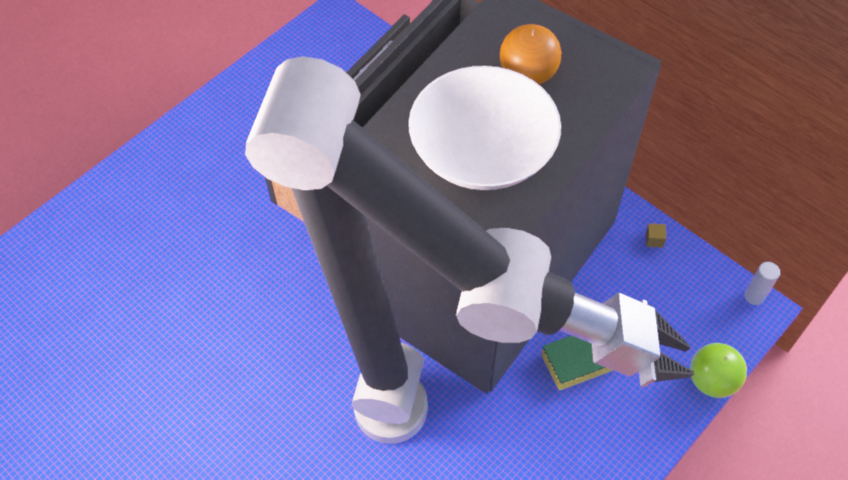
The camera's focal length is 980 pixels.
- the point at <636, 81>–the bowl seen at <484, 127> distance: 0.23 metres
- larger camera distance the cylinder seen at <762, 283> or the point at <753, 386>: the point at <753, 386>
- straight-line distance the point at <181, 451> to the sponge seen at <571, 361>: 0.61 metres
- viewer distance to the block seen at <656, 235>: 1.65 metres
